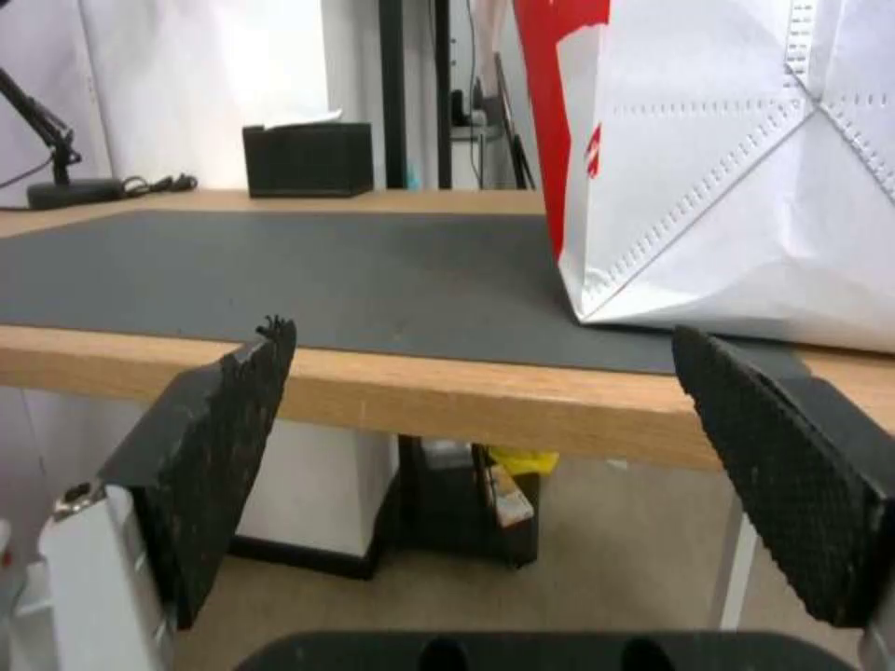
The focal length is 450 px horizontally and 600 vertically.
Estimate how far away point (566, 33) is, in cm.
25.1
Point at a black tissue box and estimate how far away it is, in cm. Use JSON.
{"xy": [306, 159], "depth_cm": 78.2}
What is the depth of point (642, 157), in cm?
23.6
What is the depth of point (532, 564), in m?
1.182
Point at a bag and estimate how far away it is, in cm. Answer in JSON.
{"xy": [716, 133], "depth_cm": 22.2}
